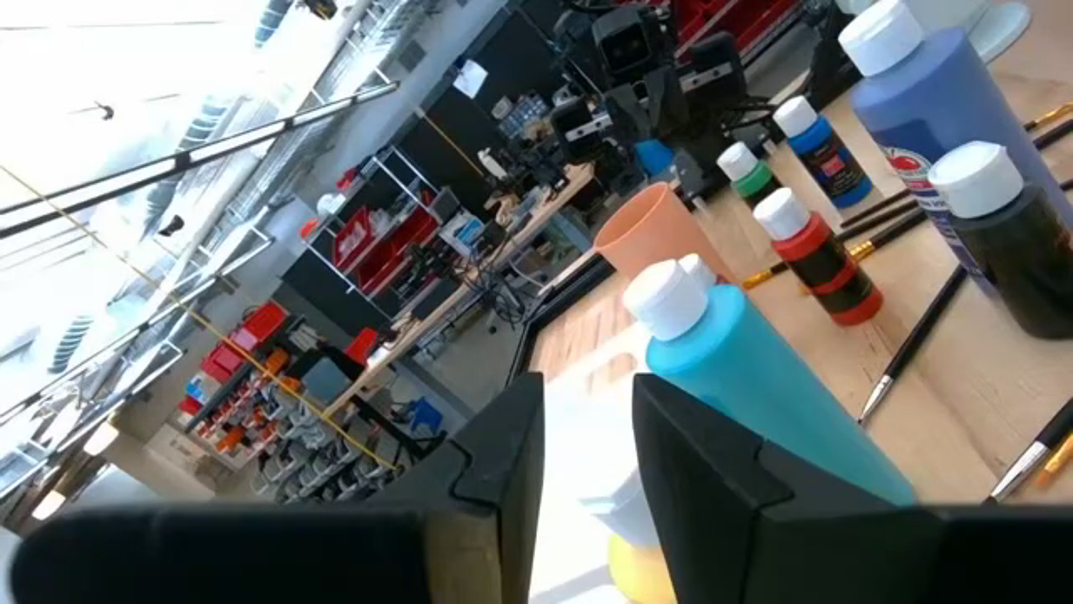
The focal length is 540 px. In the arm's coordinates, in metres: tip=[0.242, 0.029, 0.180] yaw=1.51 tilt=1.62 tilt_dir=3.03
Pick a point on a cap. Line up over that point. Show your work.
Cap: at (974, 175)
Going straight down, the gripper lands: below the image
Error right in the image ≈ 0.150 m
Error up in the image ≈ 0.128 m
Image right, in the arm's axes = (cos(yaw), sin(yaw)) = (cos(1.51), sin(1.51)) = (0.061, 0.998)
Image up, in the arm's axes = (-sin(yaw), cos(yaw)) = (-0.998, 0.061)
Move = error right × image right + error up × image up = 0.150 × (0.061, 0.998) + 0.128 × (-0.998, 0.061) = (-0.119, 0.158) m
Target = tip + move = (0.242, 0.029) + (-0.119, 0.158) = (0.123, 0.187) m
Length of the move = √((-0.119)² + 0.158²) = 0.198 m
Already lined up (within 0.02 m)? 0.198 ≥ 0.02, so no
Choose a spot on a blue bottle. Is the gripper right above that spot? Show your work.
Blue bottle: at (929, 101)
Going straight down, the gripper lands: below the image
Error right in the image ≈ 0.166 m
Error up in the image ≈ 0.154 m
Image right, in the arm's axes = (cos(yaw), sin(yaw)) = (cos(1.51), sin(1.51)) = (0.061, 0.998)
Image up, in the arm's axes = (-sin(yaw), cos(yaw)) = (-0.998, 0.061)
Move = error right × image right + error up × image up = 0.166 × (0.061, 0.998) + 0.154 × (-0.998, 0.061) = (-0.144, 0.175) m
Target = tip + move = (0.242, 0.029) + (-0.144, 0.175) = (0.098, 0.204) m
Length of the move = √((-0.144)² + 0.175²) = 0.227 m
Lined up (within 0.02 m)? 0.227 ≥ 0.02, so no
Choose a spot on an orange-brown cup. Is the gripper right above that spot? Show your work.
Orange-brown cup: at (649, 234)
Going straight down, the gripper lands: below the image
Error right in the image ≈ 0.045 m
Error up in the image ≈ 0.320 m
Image right, in the arm's axes = (cos(yaw), sin(yaw)) = (cos(1.51), sin(1.51)) = (0.061, 0.998)
Image up, in the arm's axes = (-sin(yaw), cos(yaw)) = (-0.998, 0.061)
Move = error right × image right + error up × image up = 0.045 × (0.061, 0.998) + 0.320 × (-0.998, 0.061) = (-0.317, 0.064) m
Target = tip + move = (0.242, 0.029) + (-0.317, 0.064) = (-0.075, 0.093) m
Length of the move = √((-0.317)² + 0.064²) = 0.323 m
Lined up (within 0.02 m)? 0.323 ≥ 0.02, so no
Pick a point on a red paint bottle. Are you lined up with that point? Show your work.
Red paint bottle: at (817, 259)
Going straight down, the gripper lands: below the image
Error right in the image ≈ 0.107 m
Error up in the image ≈ 0.232 m
Image right, in the arm's axes = (cos(yaw), sin(yaw)) = (cos(1.51), sin(1.51)) = (0.061, 0.998)
Image up, in the arm's axes = (-sin(yaw), cos(yaw)) = (-0.998, 0.061)
Move = error right × image right + error up × image up = 0.107 × (0.061, 0.998) + 0.232 × (-0.998, 0.061) = (-0.225, 0.121) m
Target = tip + move = (0.242, 0.029) + (-0.225, 0.121) = (0.017, 0.150) m
Length of the move = √((-0.225)² + 0.121²) = 0.255 m
Lined up (within 0.02 m)? 0.255 ≥ 0.02, so no
